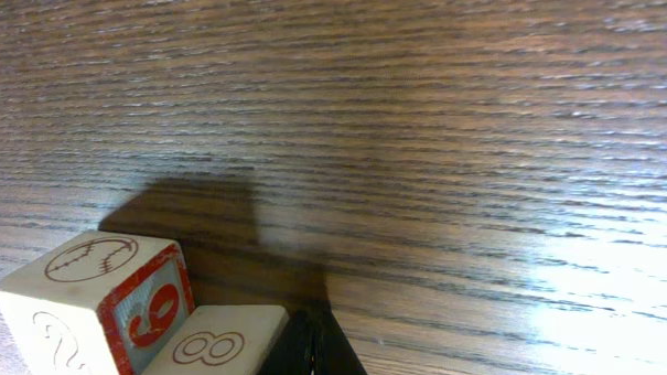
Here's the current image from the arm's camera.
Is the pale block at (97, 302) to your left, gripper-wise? yes
